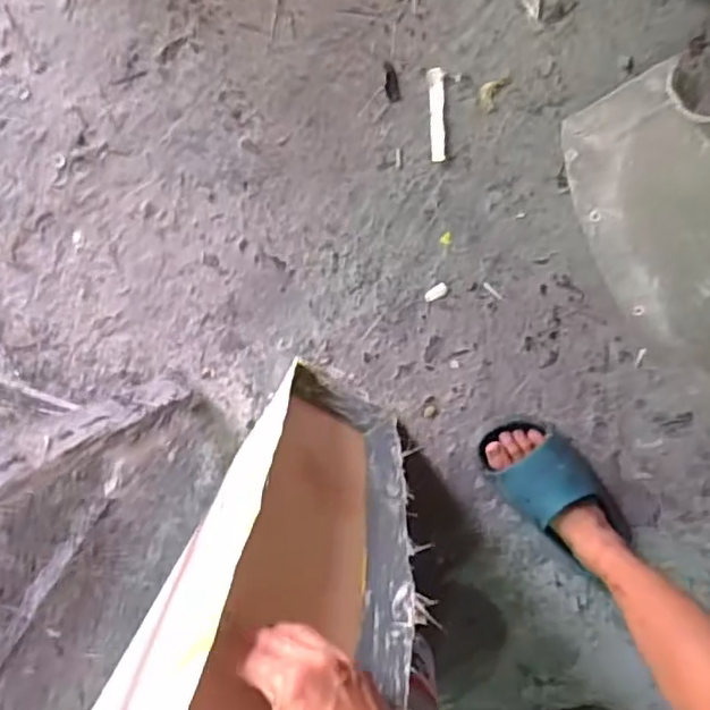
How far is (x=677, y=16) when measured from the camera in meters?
0.785

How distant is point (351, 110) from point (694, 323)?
0.474 metres

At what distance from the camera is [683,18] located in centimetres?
78.4

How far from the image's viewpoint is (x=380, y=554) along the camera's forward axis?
0.638 m

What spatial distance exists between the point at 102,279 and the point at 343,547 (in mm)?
521

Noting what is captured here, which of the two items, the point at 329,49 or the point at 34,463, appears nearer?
the point at 34,463

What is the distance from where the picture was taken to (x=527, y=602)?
0.948 metres

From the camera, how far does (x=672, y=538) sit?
927 mm

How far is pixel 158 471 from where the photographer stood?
953 millimetres

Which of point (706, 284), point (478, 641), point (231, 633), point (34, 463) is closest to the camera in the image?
point (231, 633)

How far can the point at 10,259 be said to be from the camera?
910 mm

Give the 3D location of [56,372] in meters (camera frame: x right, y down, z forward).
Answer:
(-0.421, 0.025, 0.939)

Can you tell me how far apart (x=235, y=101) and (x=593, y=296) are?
1.723ft

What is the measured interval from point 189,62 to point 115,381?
0.436 metres

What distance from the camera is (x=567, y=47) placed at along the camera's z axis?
80.3cm

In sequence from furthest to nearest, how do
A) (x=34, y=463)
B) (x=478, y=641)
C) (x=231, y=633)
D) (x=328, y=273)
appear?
(x=478, y=641)
(x=328, y=273)
(x=34, y=463)
(x=231, y=633)

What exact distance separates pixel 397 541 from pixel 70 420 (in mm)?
349

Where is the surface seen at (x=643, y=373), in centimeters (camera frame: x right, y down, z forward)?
(38.3, 2.5, 88.3)

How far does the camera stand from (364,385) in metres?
0.914

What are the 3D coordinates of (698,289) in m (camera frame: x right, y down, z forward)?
(0.343, -0.065, 0.667)

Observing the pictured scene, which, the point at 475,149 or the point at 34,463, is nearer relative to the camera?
the point at 34,463

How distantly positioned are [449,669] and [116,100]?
0.925 meters

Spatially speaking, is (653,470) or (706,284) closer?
(706,284)
